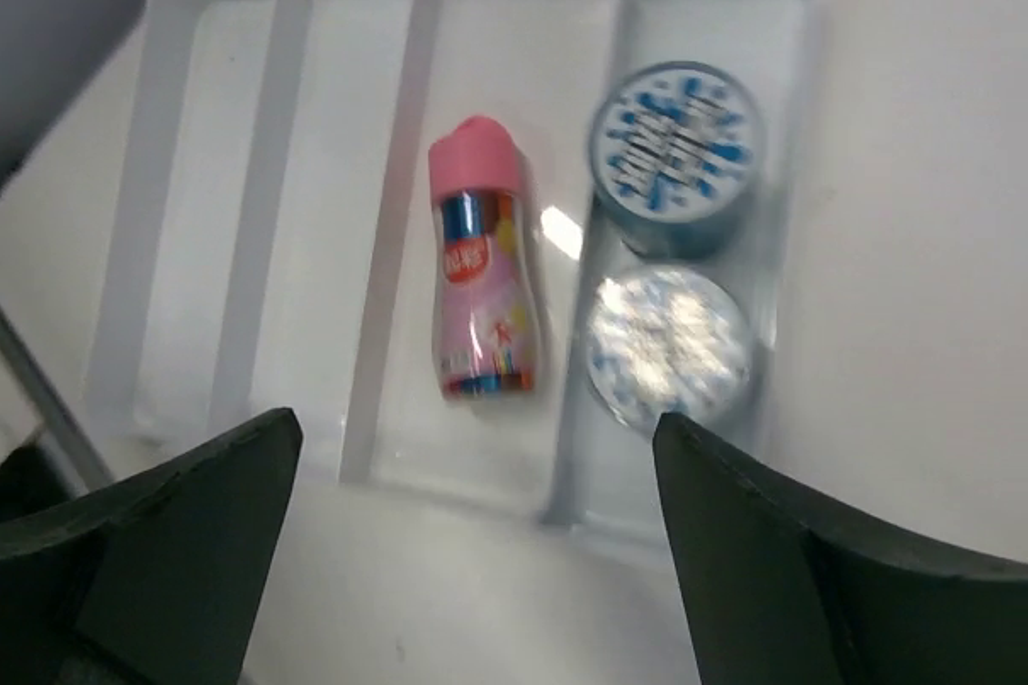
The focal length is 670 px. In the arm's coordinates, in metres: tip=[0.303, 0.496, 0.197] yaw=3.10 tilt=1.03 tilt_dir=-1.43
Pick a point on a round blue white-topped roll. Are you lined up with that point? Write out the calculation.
Round blue white-topped roll: pixel (678, 133)
Spot straight below the gripper: (594, 429)
Offset right in the picture ≈ 0.045 m
Offset up in the picture ≈ 0.109 m
Picture right, in the arm's axes = (cos(yaw), sin(yaw)) = (cos(3.10), sin(3.10)) = (-0.999, 0.042)
Picture up, in the arm's axes = (-sin(yaw), cos(yaw)) = (-0.042, -0.999)
Move = offset right · picture right + offset up · picture up = 0.045 · (-0.999, 0.042) + 0.109 · (-0.042, -0.999) = (-0.050, -0.107) m
Target = tip + move = (0.303, 0.496) + (-0.050, -0.107) = (0.253, 0.389) m
Length of the move = √((-0.050)² + (-0.107)²) = 0.118 m
Lined up (within 0.02 m)? 0.118 ≥ 0.02, so no
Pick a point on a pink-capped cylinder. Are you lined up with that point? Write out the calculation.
Pink-capped cylinder: pixel (486, 342)
Spot straight below the gripper: (594, 429)
Offset right in the picture ≈ -0.039 m
Offset up in the picture ≈ 0.036 m
Picture right, in the arm's axes = (cos(yaw), sin(yaw)) = (cos(3.10), sin(3.10)) = (-0.999, 0.042)
Picture up, in the arm's axes = (-sin(yaw), cos(yaw)) = (-0.042, -0.999)
Move = offset right · picture right + offset up · picture up = -0.039 · (-0.999, 0.042) + 0.036 · (-0.042, -0.999) = (0.037, -0.038) m
Target = tip + move = (0.303, 0.496) + (0.037, -0.038) = (0.340, 0.458) m
Length of the move = √(0.037² + (-0.038)²) = 0.053 m
Lined up (within 0.02 m)? 0.053 ≥ 0.02, so no
